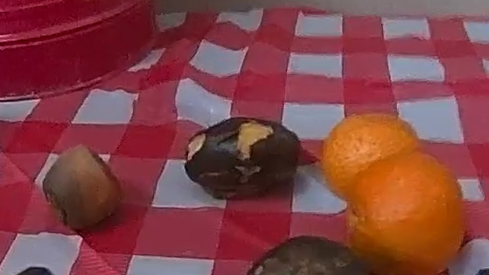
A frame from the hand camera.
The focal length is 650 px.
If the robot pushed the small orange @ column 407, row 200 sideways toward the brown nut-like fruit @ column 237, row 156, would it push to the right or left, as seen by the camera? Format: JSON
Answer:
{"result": "left"}
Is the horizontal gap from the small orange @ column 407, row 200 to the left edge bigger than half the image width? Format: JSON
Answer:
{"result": "yes"}
